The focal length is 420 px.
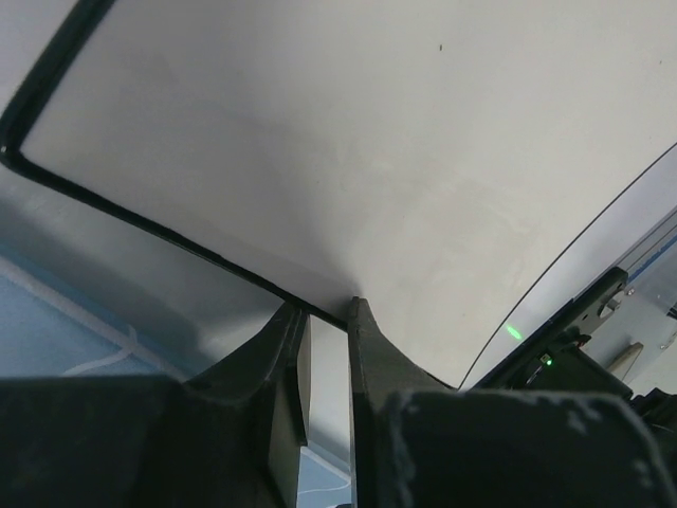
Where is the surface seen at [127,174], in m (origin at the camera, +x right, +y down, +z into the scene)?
(-0.049, -0.019, 0.093)

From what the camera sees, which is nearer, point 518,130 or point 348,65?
point 348,65

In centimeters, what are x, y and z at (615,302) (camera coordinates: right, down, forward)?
(22.9, 3.7, 34.4)

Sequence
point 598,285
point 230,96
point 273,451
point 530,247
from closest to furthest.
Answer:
point 273,451, point 230,96, point 530,247, point 598,285

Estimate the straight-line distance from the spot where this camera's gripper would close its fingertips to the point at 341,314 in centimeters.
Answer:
1.8

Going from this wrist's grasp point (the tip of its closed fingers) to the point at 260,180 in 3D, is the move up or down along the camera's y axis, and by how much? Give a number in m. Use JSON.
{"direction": "up", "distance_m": 0.037}

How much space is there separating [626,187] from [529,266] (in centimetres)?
7.9

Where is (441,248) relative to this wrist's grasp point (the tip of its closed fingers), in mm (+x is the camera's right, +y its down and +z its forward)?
(48, -21, 34)

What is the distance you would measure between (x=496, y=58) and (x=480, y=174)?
0.150 feet

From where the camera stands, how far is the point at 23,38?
0.230 ft

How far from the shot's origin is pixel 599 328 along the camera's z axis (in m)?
0.393

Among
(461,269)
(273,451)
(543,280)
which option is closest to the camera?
(273,451)

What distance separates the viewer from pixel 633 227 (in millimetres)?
294

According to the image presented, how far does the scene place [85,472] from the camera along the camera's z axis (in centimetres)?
3.0

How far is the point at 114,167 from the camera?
0.299 feet

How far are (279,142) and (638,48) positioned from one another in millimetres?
169

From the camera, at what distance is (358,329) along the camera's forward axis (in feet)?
0.350

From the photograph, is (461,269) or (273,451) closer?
(273,451)

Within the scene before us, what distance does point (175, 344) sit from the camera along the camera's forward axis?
5.00 inches

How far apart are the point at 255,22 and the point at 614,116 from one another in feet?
0.609

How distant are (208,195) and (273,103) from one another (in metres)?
0.029

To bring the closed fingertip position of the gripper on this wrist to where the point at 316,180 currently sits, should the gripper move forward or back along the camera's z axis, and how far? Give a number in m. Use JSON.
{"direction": "back", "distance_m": 0.025}

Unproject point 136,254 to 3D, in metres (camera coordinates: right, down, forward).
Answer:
(-0.053, -0.001, 0.105)

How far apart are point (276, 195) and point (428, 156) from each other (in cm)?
6.0

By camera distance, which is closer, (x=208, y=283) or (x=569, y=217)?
(x=208, y=283)

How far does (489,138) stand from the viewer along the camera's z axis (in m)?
0.160

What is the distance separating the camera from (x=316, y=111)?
0.365 feet
